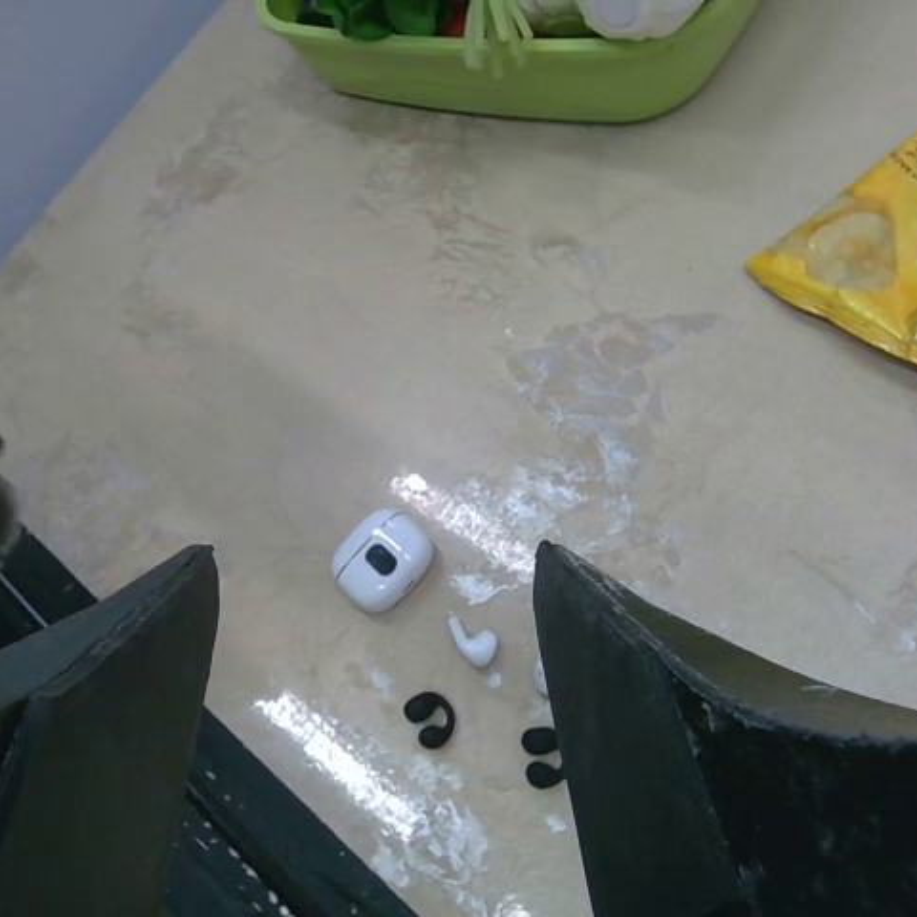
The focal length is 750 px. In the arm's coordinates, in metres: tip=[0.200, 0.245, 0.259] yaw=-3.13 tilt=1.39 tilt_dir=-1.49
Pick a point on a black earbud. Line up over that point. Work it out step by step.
Black earbud: at (426, 702)
Spot straight below the gripper: (568, 742)
Offset right in the image ≈ -0.065 m
Offset up in the image ≈ 0.021 m
Image right, in the arm's axes = (cos(yaw), sin(yaw)) = (cos(-3.13), sin(-3.13)) = (-1.000, -0.012)
Image up, in the arm's axes = (-sin(yaw), cos(yaw)) = (0.012, -1.000)
Move = offset right × image right + offset up × image up = -0.065 × (-1.000, -0.012) + 0.021 × (0.012, -1.000) = (0.065, -0.020) m
Goal = tip + move = (0.200, 0.245) + (0.065, -0.020) = (0.265, 0.225) m
Distance to move = √(0.065² + (-0.020)²) = 0.068 m
Lined up before the move (within 0.02 m)? 0.068 ≥ 0.02, so no
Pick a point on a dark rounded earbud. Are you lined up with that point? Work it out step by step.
Dark rounded earbud: at (541, 774)
Spot straight below the gripper: (568, 742)
Offset right in the image ≈ -0.013 m
Offset up in the image ≈ -0.014 m
Image right, in the arm's axes = (cos(yaw), sin(yaw)) = (cos(-3.13), sin(-3.13)) = (-1.000, -0.012)
Image up, in the arm's axes = (-sin(yaw), cos(yaw)) = (0.012, -1.000)
Move = offset right × image right + offset up × image up = -0.013 × (-1.000, -0.012) + (-0.014) × (0.012, -1.000) = (0.013, 0.014) m
Goal = tip + move = (0.200, 0.245) + (0.013, 0.014) = (0.213, 0.259) m
Distance to move = √(0.013² + 0.014²) = 0.019 m
Lined up (within 0.02 m)? 0.019 < 0.02, so yes
